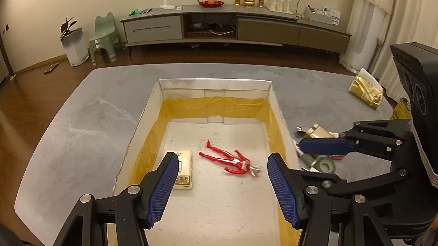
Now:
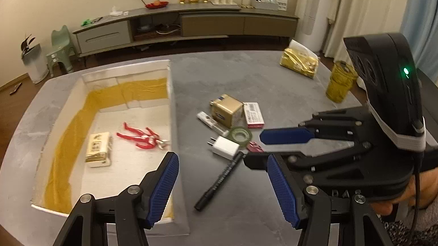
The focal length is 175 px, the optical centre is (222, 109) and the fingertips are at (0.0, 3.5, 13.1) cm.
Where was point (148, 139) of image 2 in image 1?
[240, 165]
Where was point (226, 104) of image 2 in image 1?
[318, 134]
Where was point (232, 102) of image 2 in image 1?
[322, 133]
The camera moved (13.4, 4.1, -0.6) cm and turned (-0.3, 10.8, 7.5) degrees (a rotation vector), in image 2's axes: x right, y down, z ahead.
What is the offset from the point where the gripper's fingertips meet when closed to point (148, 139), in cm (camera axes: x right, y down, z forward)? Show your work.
In image 1: (240, 165)
Lens distortion: too large to triangulate
Estimated depth ~ 32.7 cm
Right of the camera ~ -14.9 cm
Down from the camera ~ 6.1 cm
Offset = (right, down, depth) - fingertips = (-14.9, 6.1, 32.7) - (0.0, 3.5, 13.1) = (-14.9, 2.6, 19.6) cm
Would the fingertips close on that exact spot? no
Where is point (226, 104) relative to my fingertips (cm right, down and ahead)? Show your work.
In image 1: (318, 134)
Lens distortion: too large to triangulate
Estimated depth ~ 36.0 cm
Right of the camera = (x - centre x) * depth / focal length = (226 - 222) * 36.0 / 175 = 0.8 cm
Down from the camera = (y - centre y) * depth / focal length = (104 - 109) * 36.0 / 175 = -1.0 cm
Offset = (right, down, depth) - fingertips = (0.8, -1.0, 36.0) - (0.0, 3.5, 13.1) = (0.8, -4.5, 22.9) cm
Would the fingertips close on that exact spot? no
